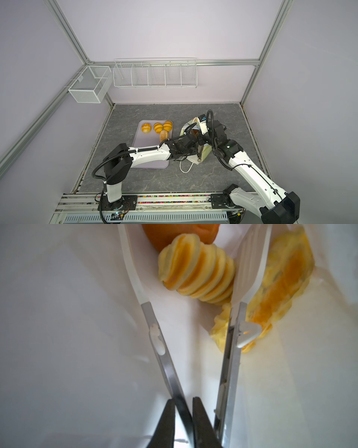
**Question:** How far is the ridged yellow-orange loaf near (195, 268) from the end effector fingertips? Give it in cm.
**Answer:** 12.0 cm

